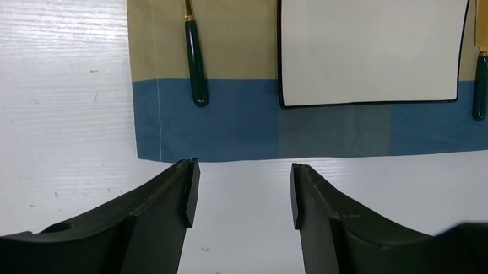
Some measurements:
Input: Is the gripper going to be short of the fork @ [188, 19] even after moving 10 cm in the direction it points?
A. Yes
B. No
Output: A
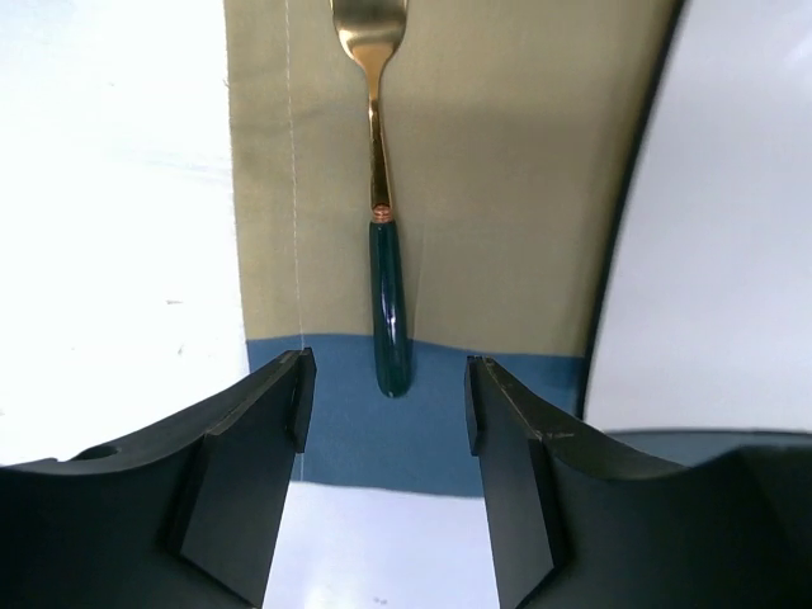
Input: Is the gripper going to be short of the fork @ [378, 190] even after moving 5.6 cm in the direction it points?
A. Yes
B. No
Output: A
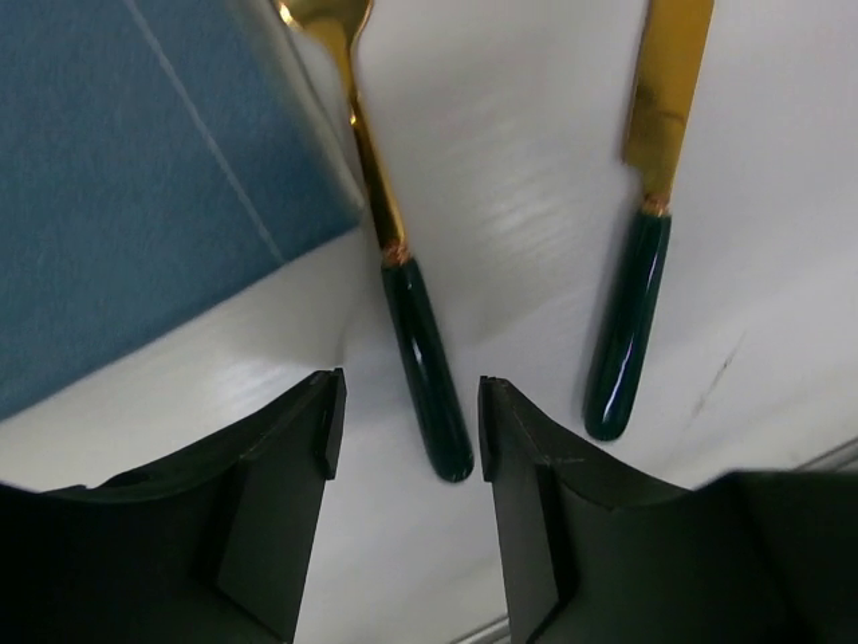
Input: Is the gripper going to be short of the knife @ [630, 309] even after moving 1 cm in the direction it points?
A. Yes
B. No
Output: A
